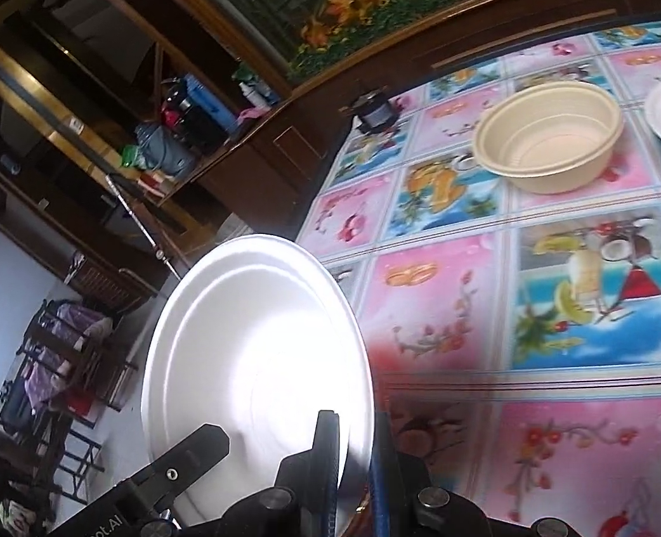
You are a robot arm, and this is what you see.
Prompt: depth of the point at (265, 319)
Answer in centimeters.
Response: Roughly 17.1 centimeters

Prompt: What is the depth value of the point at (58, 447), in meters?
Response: Roughly 2.336 meters

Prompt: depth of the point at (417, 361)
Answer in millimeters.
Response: Roughly 281 millimeters

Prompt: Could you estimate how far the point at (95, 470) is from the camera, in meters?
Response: Roughly 2.312 meters

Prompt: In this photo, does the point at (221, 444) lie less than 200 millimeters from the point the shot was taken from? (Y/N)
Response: Y

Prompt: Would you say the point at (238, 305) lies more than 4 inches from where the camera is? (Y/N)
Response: Y

